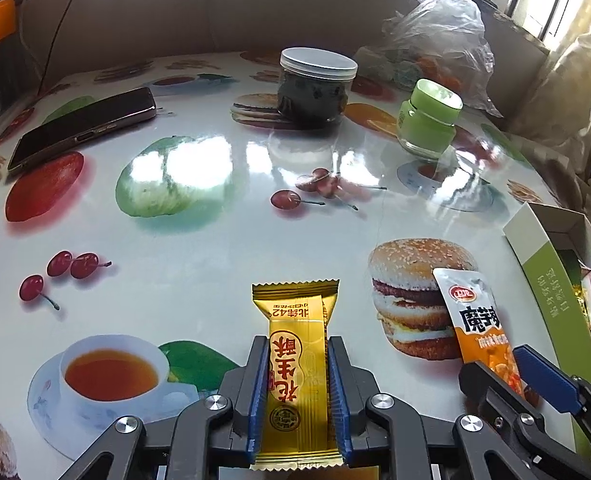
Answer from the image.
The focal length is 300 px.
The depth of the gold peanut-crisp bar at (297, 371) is 10.1cm.
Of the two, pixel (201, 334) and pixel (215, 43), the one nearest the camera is pixel (201, 334).
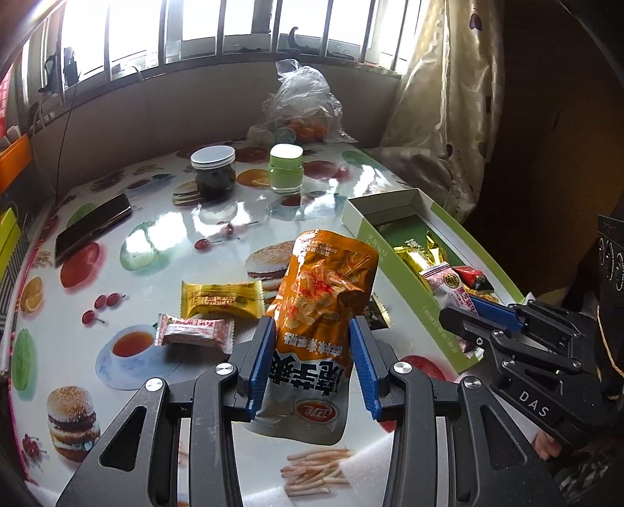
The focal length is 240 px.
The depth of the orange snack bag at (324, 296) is 12.2cm.
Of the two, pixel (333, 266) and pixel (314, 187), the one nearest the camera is pixel (333, 266).
